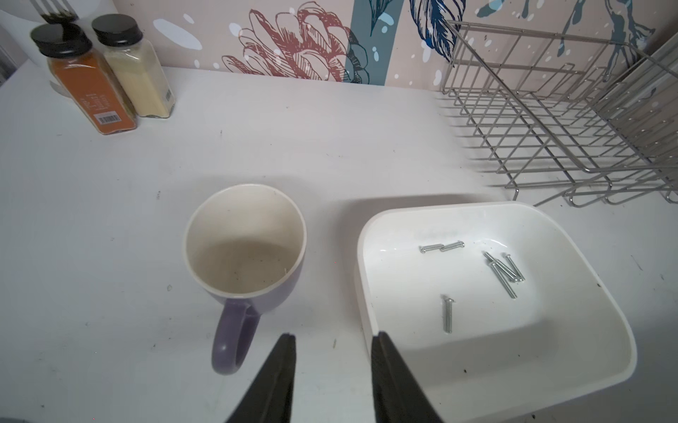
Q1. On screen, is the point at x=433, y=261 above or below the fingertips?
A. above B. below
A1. A

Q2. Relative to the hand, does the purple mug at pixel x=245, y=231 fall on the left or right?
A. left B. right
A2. A

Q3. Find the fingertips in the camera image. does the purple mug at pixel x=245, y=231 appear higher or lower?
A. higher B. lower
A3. A

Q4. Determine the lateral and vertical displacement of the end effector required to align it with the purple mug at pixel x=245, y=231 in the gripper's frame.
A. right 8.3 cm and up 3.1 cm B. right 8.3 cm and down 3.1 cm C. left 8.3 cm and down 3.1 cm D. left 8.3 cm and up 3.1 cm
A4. C

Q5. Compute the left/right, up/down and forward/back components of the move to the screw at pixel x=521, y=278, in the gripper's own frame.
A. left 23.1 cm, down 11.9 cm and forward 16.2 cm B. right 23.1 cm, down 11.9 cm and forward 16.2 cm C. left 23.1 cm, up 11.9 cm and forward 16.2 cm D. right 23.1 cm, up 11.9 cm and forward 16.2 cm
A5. B

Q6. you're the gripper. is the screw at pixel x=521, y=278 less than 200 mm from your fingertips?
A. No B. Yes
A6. A

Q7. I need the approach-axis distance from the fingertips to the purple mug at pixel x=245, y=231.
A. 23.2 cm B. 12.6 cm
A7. B

